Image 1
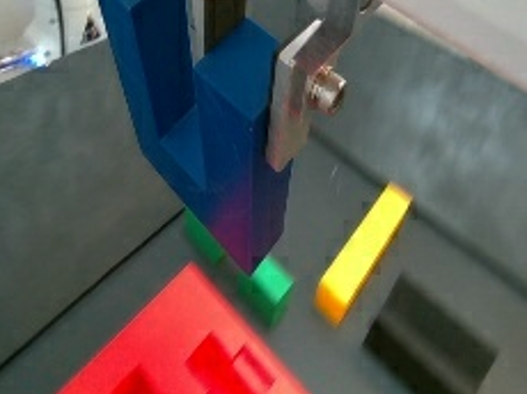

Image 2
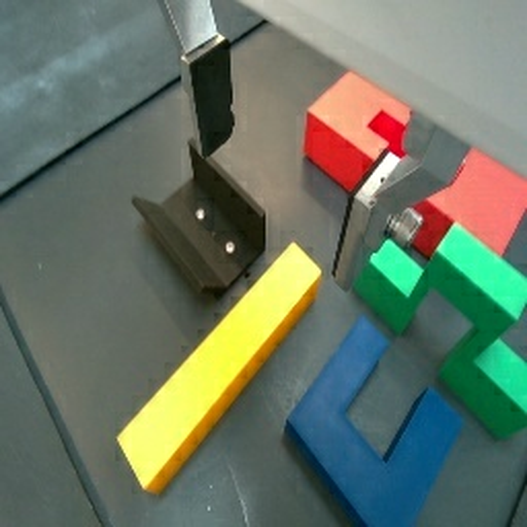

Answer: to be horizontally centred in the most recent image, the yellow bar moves right.
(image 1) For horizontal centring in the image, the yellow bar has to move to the left.
